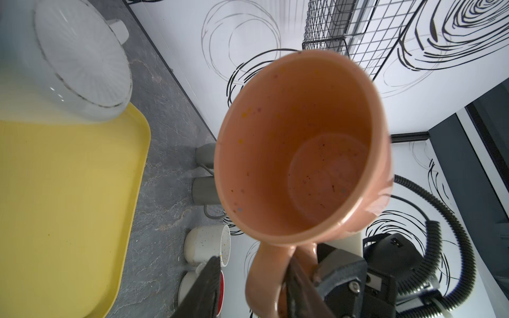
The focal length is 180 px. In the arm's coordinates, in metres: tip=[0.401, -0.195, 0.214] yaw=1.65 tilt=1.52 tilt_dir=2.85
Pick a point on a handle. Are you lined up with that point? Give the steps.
Handle: at (258, 291)
Going straight down, the gripper lands: left of the picture
Gap right in the picture: about -0.004 m
Gap up in the picture: about -0.012 m
Picture right, in the arm's axes = (cos(yaw), sin(yaw)) = (cos(1.65), sin(1.65)) = (-0.079, 0.997)
Picture up, in the arm's axes = (-sin(yaw), cos(yaw)) = (-0.997, -0.079)
Move = gap right * picture right + gap up * picture up = -0.004 * (-0.079, 0.997) + (-0.012) * (-0.997, -0.079) = (0.012, -0.003) m
New position = tip + move = (0.401, -0.195) + (0.012, -0.003) = (0.413, -0.198) m
Distance to move = sqrt(0.012^2 + (-0.003)^2) = 0.012 m
Lined up (within 0.02 m)? 0.012 < 0.02, so yes
